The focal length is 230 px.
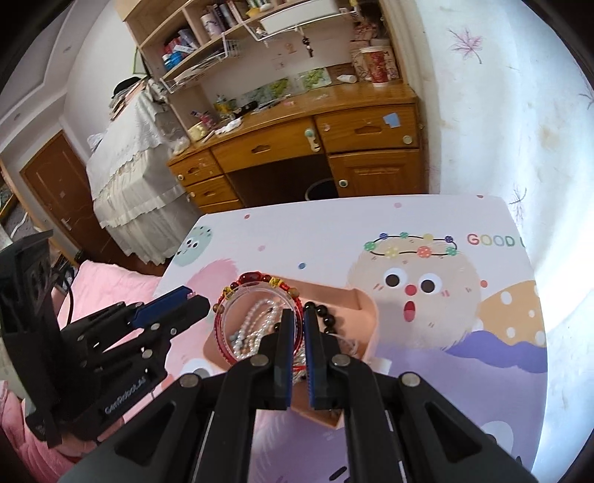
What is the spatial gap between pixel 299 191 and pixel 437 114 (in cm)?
114.1

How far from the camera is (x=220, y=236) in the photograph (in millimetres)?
453

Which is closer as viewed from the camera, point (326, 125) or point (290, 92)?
point (326, 125)

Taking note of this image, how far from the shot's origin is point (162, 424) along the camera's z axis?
45 millimetres

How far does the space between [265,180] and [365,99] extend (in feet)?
2.53

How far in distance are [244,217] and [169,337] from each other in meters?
0.37

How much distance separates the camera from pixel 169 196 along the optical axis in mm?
1156

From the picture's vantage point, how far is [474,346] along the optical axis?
0.560 feet

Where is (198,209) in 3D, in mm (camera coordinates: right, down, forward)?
(-633, -296, 1323)

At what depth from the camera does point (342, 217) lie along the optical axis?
0.36 m

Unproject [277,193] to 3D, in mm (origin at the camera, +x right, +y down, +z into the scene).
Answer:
(-123, -377, 1329)

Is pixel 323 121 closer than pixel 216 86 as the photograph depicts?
Yes

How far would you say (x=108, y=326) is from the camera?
12.5cm

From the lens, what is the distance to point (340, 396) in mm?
63

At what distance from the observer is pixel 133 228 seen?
141.8 centimetres

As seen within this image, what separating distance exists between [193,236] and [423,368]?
0.52 metres

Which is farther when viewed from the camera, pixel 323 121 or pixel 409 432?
pixel 323 121
